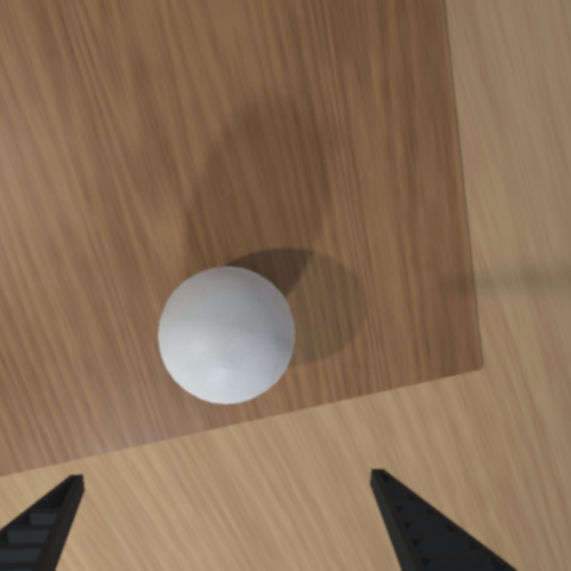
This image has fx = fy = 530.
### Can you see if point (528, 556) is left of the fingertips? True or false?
False.

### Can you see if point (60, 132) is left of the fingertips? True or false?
True.

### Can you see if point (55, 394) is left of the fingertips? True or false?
True.

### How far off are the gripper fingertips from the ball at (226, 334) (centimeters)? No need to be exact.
Close to 8 centimeters.

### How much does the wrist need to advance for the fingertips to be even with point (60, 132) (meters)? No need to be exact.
0.13 meters more.

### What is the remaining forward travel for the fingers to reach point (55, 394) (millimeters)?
Around 133 millimeters to go.

